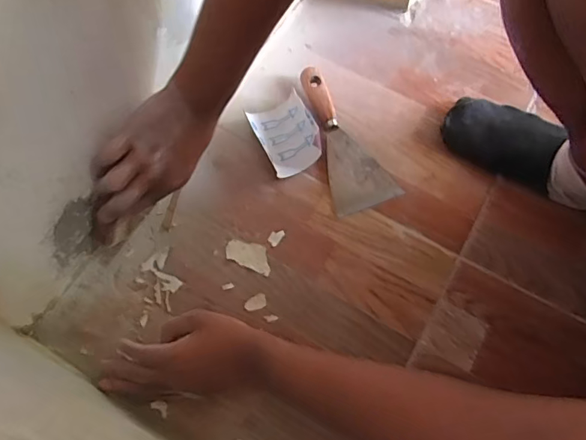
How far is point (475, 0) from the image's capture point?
69.6cm

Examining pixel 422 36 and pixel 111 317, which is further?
pixel 422 36

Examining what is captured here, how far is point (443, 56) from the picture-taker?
654mm

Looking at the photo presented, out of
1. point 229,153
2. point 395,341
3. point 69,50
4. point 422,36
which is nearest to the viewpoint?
point 69,50

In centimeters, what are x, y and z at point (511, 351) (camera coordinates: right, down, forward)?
(23.0, 13.9, 49.4)

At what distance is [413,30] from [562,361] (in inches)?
18.39

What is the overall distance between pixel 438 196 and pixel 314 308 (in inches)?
8.27

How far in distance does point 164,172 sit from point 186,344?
0.17m

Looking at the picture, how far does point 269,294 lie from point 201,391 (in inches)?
4.81

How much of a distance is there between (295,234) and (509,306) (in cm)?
25.1

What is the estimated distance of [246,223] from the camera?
21.71 inches

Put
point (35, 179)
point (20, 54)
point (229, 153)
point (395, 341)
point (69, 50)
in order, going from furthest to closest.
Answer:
point (229, 153), point (395, 341), point (35, 179), point (69, 50), point (20, 54)

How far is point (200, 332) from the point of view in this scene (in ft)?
1.47

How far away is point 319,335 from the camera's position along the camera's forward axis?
50.3 cm

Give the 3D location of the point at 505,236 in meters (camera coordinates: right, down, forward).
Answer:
(0.251, 0.019, 0.551)

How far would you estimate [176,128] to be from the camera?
17.37 inches

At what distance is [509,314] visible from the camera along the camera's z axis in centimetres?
51.4

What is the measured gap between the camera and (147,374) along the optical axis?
1.457ft

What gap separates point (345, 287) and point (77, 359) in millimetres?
298

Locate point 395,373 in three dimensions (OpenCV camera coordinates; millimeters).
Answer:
(77, 115, 351)

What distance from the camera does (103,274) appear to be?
52.3 centimetres

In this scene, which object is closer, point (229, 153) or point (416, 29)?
point (229, 153)

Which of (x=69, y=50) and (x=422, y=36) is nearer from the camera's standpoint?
(x=69, y=50)
